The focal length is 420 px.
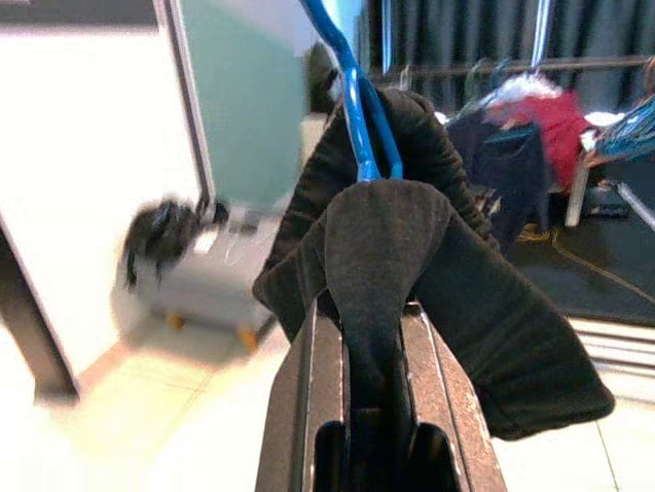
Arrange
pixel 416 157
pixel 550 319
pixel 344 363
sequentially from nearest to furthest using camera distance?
pixel 344 363 → pixel 550 319 → pixel 416 157

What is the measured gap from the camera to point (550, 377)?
126 millimetres

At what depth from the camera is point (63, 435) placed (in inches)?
39.31

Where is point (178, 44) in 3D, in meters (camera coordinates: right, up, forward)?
(-0.465, 0.627, 1.298)

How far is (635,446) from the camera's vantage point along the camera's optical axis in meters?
0.947

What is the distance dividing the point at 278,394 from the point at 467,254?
0.068 m

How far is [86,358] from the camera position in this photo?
1.116 m

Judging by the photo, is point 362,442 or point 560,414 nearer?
point 362,442

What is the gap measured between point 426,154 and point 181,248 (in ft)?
3.434

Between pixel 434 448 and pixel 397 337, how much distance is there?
0.020m

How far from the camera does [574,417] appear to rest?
0.130 metres

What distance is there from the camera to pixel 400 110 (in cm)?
15.5

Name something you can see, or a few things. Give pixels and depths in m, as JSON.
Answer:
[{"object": "blue bar", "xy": [352, 103], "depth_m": 0.126}]

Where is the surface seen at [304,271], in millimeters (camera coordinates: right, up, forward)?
(-6, -7, 119)

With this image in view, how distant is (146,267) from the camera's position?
111.9 cm

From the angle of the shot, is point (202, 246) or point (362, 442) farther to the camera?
point (202, 246)

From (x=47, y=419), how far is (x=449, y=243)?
1.264 meters

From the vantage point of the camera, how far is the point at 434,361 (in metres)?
0.071
